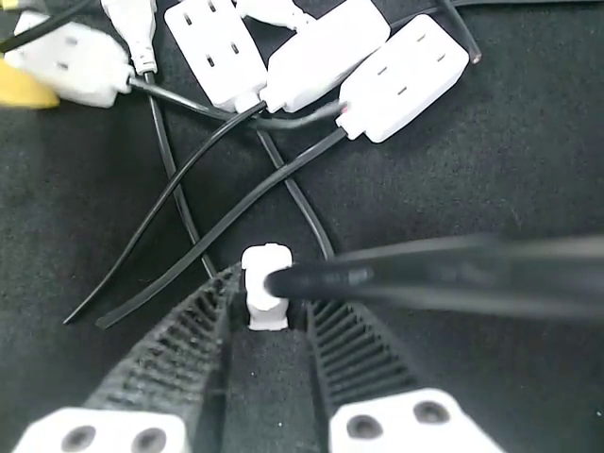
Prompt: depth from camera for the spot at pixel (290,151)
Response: 19.4 cm

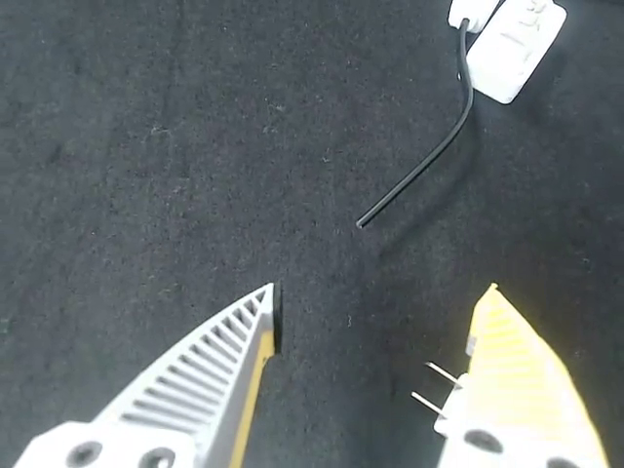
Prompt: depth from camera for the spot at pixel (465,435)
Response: 7.7 cm

